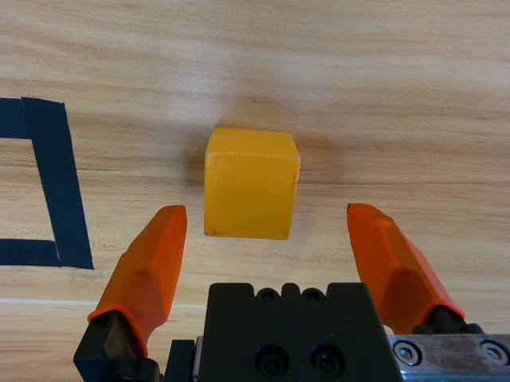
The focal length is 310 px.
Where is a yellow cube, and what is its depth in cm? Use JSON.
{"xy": [252, 165], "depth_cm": 12.4}
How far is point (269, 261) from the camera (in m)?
0.20
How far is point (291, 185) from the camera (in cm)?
12.8
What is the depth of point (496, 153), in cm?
17.0
